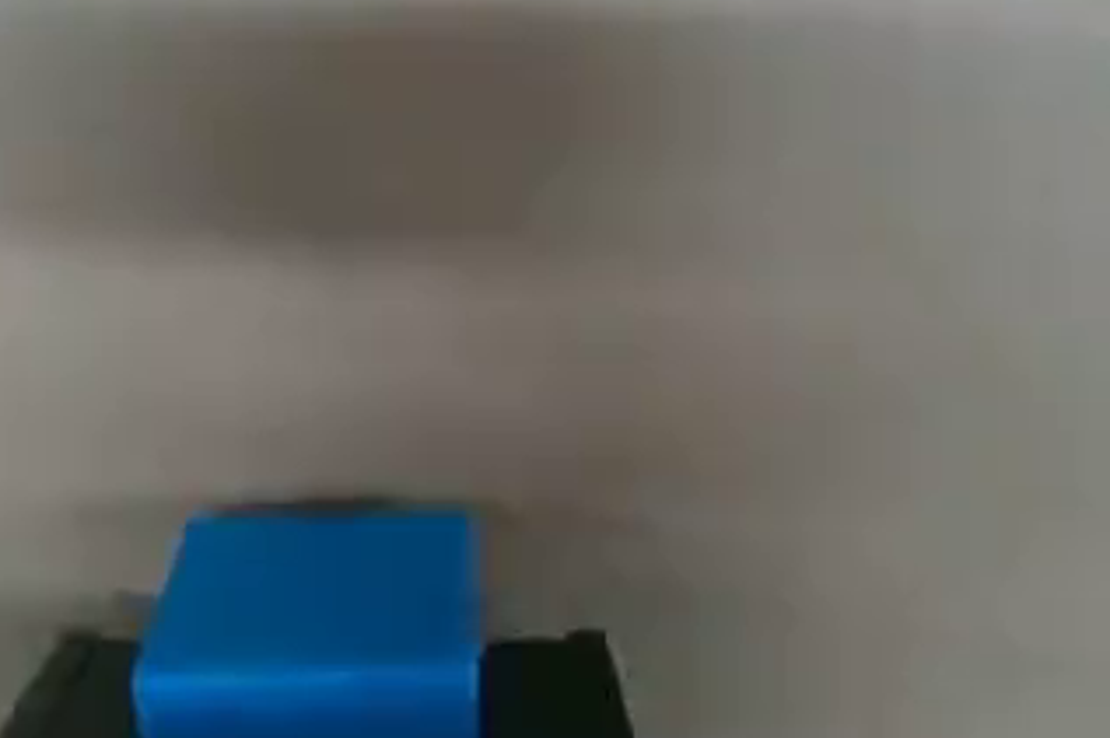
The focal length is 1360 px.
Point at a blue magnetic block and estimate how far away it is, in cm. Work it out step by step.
Pixel: (313, 732)
Opposite edges: (138, 727), (477, 727)
Size in the image = 477 - 138 = 339 px
True size: about 3.2 cm
Distance = focal length * true size / size in the image = 1360 * 3.2 / 339 = 12.8 cm
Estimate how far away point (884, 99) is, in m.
0.161
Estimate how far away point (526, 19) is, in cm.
15.8
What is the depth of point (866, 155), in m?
0.163
